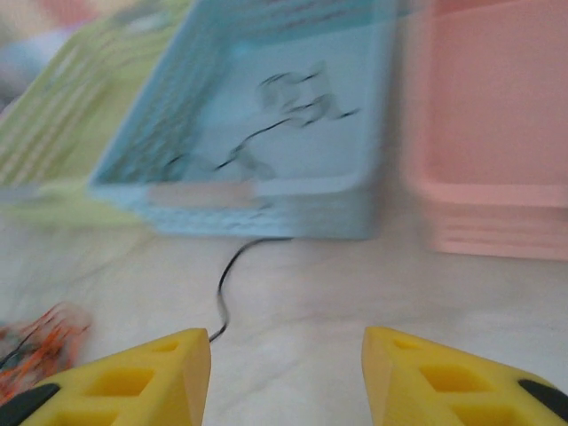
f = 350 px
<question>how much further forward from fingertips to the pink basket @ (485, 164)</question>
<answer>6.6 inches</answer>
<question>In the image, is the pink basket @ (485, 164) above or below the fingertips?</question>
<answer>Above</answer>
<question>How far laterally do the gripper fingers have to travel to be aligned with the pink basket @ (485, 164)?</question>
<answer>Right 5.7 inches</answer>
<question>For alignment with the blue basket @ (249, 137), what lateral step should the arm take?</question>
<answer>Left 1.3 inches</answer>
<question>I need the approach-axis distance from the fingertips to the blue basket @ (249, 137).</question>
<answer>11.0 inches</answer>
